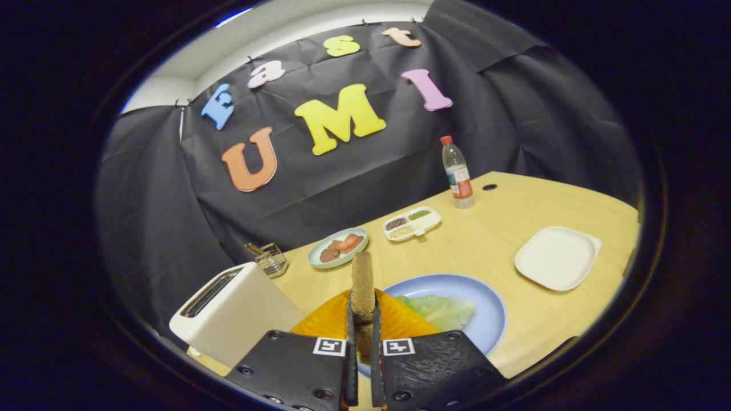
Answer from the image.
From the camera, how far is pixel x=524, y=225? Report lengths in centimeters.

approx. 29.9 centimeters

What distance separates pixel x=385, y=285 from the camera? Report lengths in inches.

approx. 12.7 inches

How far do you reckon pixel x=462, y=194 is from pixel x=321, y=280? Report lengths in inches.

approx. 18.4 inches

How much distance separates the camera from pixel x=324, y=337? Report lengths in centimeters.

approx. 6.9 centimeters

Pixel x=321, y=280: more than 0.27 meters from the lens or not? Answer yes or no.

yes

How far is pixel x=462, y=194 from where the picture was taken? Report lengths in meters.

approx. 0.481 meters

